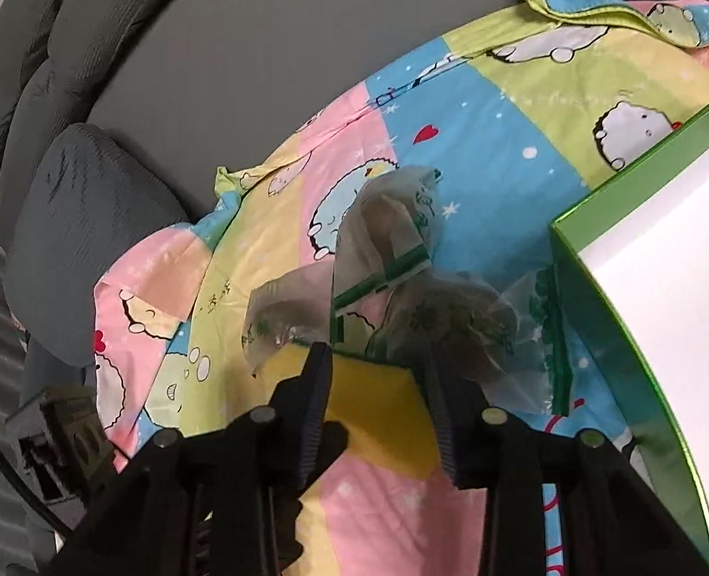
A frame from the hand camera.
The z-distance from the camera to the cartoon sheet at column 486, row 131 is 234 mm.
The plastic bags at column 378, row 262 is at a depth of 172 mm.
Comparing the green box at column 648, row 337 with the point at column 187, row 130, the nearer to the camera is the green box at column 648, row 337.
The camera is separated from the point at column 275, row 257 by 341 mm.
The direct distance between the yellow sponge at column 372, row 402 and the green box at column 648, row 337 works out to 140 mm.
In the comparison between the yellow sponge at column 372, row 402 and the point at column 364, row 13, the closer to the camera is the yellow sponge at column 372, row 402.
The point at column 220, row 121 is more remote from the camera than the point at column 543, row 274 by 309 mm.
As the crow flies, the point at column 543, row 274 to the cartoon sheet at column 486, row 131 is 164 mm.
